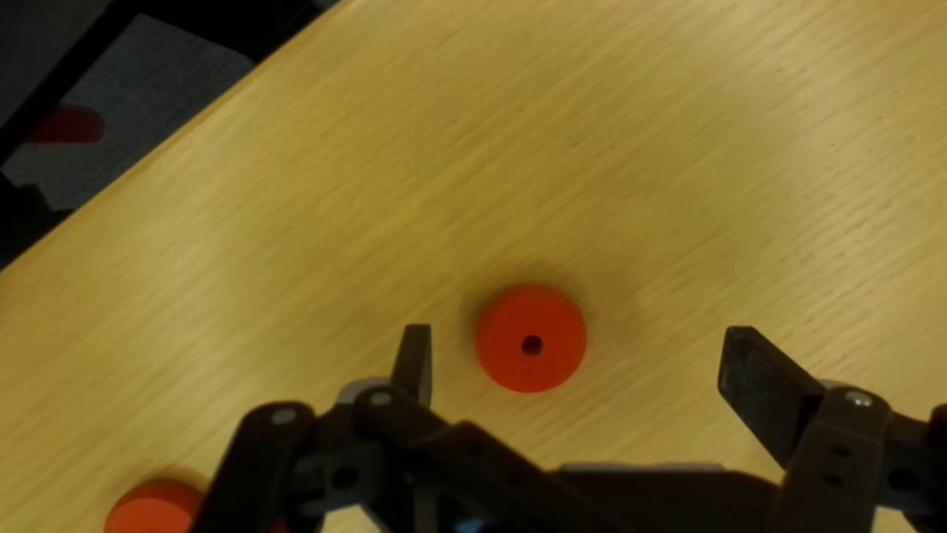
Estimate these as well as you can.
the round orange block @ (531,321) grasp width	37 mm
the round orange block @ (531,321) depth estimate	177 mm
